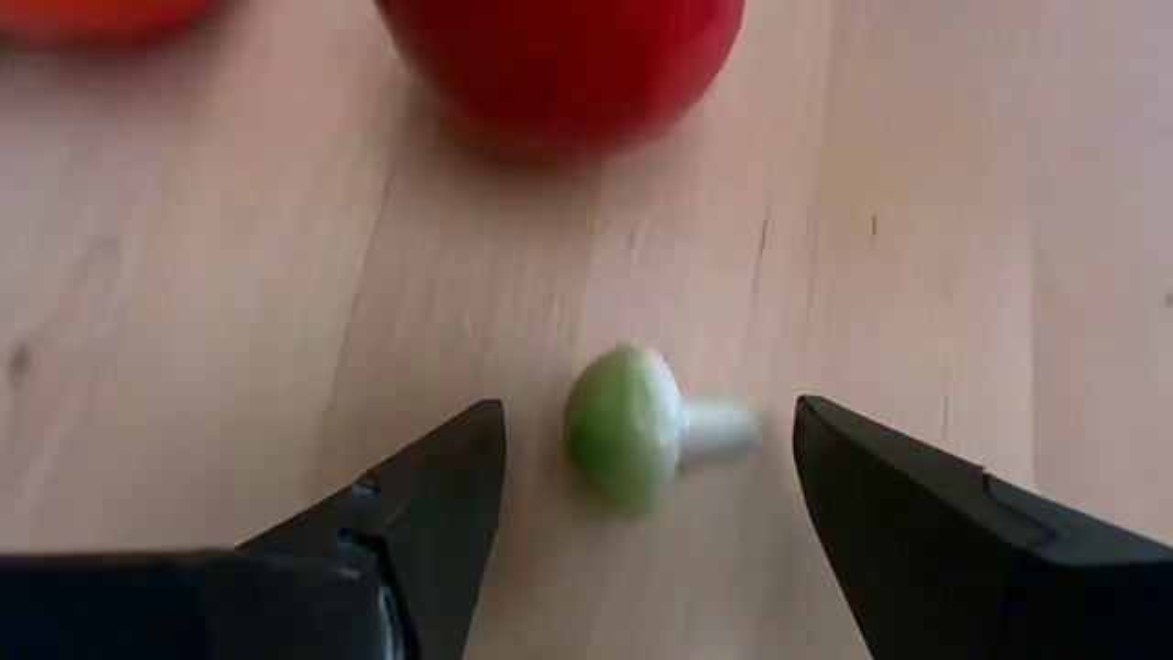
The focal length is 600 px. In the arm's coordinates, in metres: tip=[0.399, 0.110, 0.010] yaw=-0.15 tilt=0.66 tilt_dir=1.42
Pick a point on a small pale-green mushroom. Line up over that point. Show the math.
Small pale-green mushroom: at (633, 431)
Going straight down, the gripper lands at: (643, 432)
Error right in the image: about -0.002 m
Error up in the image: about 0.001 m
Image right, in the arm's axes = (cos(yaw), sin(yaw)) = (cos(-0.15), sin(-0.15)) = (0.989, -0.149)
Image up, in the arm's axes = (-sin(yaw), cos(yaw)) = (0.149, 0.989)
Move = error right * image right + error up * image up = -0.002 * (0.989, -0.149) + 0.001 * (0.149, 0.989) = (-0.002, 0.001) m
New position = tip + move = (0.399, 0.110) + (-0.002, 0.001) = (0.397, 0.111) m
Length of the move = sqrt((-0.002)^2 + 0.001^2) = 0.002 m
Lined up to begin with (within 0.02 m)? 0.002 < 0.02, so yes
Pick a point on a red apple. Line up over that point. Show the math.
Red apple: at (559, 65)
Going straight down, the gripper lands at: (643, 432)
Error right in the image: about -0.015 m
Error up in the image: about 0.056 m
Image right, in the arm's axes = (cos(yaw), sin(yaw)) = (cos(-0.15), sin(-0.15)) = (0.989, -0.149)
Image up, in the arm's axes = (-sin(yaw), cos(yaw)) = (0.149, 0.989)
Move = error right * image right + error up * image up = -0.015 * (0.989, -0.149) + 0.056 * (0.149, 0.989) = (-0.006, 0.058) m
New position = tip + move = (0.399, 0.110) + (-0.006, 0.058) = (0.393, 0.168) m
Length of the move = sqrt((-0.006)^2 + 0.058^2) = 0.058 m
Lined up to begin with (within 0.02 m)? 0.058 >= 0.02, so no
